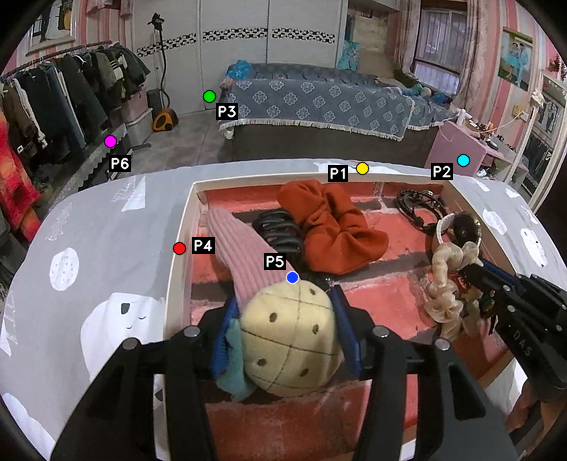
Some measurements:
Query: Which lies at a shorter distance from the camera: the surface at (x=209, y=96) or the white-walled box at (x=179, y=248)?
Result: the white-walled box at (x=179, y=248)
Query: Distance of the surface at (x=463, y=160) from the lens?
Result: 3.9 feet
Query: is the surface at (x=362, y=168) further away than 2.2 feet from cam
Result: no
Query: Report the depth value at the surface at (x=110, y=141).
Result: 4.5 feet
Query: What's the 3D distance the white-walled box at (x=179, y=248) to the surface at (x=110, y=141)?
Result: 6.9 feet
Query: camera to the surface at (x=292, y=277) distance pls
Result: 0.4 feet
